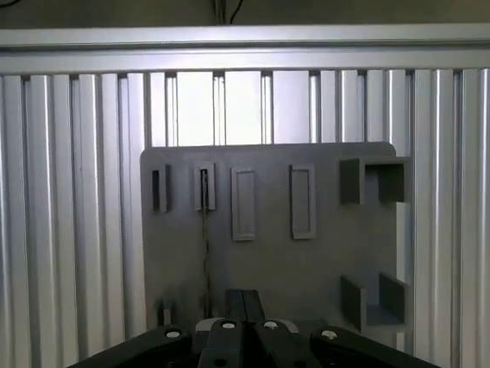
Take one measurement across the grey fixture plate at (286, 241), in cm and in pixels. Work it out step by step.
Physical size ≈ 20.7 cm
Edge pixels: (143, 241), (395, 237)
Size in pixels = √((395 - 143)² + (241 - 237)²) = 252 px
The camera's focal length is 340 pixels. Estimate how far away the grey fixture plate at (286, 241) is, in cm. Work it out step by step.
Distance = focal length × physical size / size in pixels = 340 × 20.7 / 252 = 27.9 cm
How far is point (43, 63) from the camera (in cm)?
27.7
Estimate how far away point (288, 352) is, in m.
0.089
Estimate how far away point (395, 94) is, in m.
0.282
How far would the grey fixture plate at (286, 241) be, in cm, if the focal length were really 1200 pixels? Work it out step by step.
Distance = focal length × physical size / size in pixels = 1200 × 20.7 / 252 = 98.6 cm
